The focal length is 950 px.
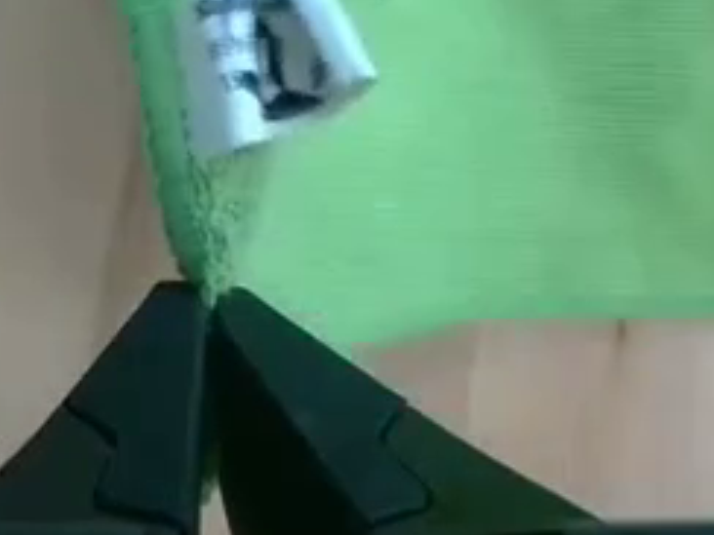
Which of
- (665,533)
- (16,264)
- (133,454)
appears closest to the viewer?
(665,533)

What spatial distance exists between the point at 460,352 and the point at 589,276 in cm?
3.8

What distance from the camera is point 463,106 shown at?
0.805 ft

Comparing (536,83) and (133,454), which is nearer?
(133,454)

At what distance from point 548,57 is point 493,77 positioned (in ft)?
0.05

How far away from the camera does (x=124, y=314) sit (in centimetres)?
24.0

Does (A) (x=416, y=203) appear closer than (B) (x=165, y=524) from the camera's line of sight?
No

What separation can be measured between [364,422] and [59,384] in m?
0.18

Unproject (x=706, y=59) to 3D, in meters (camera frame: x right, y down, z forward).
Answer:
(0.087, -0.054, 0.263)

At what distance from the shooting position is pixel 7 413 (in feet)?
0.78

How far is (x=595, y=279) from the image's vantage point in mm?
264

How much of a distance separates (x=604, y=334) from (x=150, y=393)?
0.673ft

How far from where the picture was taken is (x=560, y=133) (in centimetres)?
25.7

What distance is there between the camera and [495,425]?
263mm

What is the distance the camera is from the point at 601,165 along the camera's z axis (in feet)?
0.85

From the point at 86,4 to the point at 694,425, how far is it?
190 millimetres

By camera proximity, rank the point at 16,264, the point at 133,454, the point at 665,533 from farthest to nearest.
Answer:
the point at 16,264
the point at 133,454
the point at 665,533

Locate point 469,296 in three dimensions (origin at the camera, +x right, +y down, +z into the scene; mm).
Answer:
(27, 7, 254)

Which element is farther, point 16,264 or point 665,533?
point 16,264

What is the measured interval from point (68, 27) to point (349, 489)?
19.3 centimetres

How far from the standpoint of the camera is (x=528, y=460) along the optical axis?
0.27 m

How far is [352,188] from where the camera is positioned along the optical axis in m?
0.23

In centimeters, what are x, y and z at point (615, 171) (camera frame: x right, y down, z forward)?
(6.4, -2.6, 26.2)
